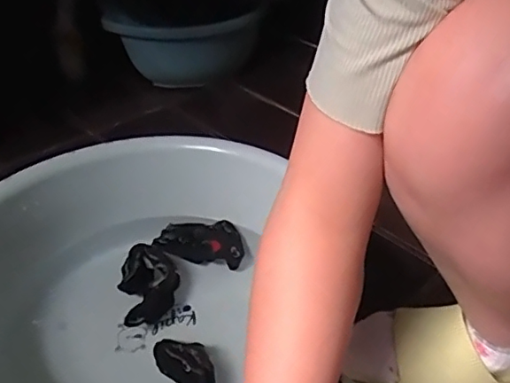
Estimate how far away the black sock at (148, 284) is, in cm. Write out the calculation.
Edges: (148, 244), (148, 324)
Physical span ≈ 8.8 cm
Span in the image = 324 - 244 = 80 px
Focal length ≈ 540 px
Depth = focal length × physical span / span in the image = 540 × 8.8 / 80 = 59.4 cm
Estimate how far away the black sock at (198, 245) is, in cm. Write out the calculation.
Edges: (153, 240), (244, 256)
Physical span ≈ 11.1 cm
Span in the image = √((244 - 153)² + (256 - 240)²) = 92 px
Depth = focal length × physical span / span in the image = 540 × 11.1 / 92 = 65.2 cm
